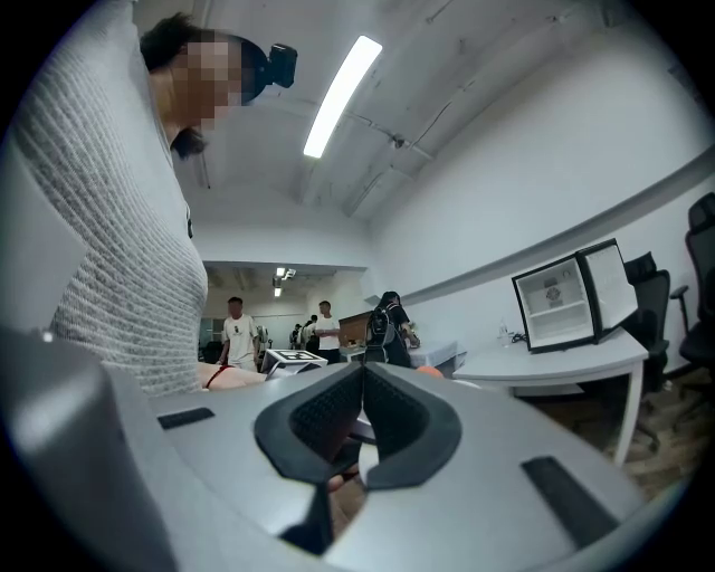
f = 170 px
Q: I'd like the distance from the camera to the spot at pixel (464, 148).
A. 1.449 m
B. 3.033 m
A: A
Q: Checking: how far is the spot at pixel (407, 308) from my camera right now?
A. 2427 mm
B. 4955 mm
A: A
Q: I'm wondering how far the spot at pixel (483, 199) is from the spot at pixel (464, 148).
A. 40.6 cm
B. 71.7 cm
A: B
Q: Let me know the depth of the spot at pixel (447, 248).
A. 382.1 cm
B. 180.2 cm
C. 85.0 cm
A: B
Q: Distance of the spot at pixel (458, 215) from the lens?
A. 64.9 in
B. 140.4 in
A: A
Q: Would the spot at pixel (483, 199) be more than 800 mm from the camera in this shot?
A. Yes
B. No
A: A
